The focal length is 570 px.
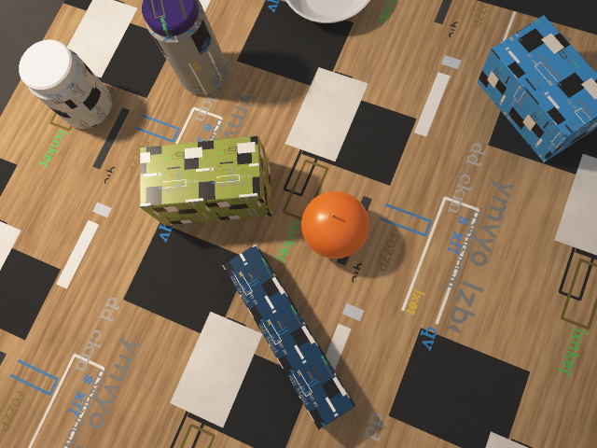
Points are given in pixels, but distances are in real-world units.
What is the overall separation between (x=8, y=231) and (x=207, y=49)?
31.9cm

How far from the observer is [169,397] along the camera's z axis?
0.61m

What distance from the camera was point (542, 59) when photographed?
58.3cm

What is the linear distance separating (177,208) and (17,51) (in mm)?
651

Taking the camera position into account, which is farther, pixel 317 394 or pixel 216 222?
pixel 216 222

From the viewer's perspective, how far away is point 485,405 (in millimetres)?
577

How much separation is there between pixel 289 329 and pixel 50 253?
0.987 ft

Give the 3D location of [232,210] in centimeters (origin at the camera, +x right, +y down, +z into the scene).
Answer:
(-7.1, -1.5, 61.6)

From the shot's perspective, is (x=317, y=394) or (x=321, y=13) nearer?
(x=317, y=394)

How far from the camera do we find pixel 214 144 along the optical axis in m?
0.59

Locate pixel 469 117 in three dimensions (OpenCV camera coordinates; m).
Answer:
(0.196, -0.122, 0.653)

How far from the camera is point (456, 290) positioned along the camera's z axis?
23.92 inches

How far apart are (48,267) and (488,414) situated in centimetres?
50.8

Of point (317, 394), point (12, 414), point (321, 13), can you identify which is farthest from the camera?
point (321, 13)

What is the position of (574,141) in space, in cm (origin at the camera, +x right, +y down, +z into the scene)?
(30.0, -9.0, 62.1)

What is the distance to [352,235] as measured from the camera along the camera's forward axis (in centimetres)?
57.5

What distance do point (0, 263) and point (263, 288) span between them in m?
0.32

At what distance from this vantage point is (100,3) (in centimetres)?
74.2

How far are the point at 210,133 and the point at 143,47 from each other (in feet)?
0.50

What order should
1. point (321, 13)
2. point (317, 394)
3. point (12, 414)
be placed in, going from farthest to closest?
point (321, 13), point (12, 414), point (317, 394)

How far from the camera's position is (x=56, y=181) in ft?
2.25

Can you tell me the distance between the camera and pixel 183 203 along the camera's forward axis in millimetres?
582

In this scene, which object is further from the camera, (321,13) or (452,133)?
(321,13)
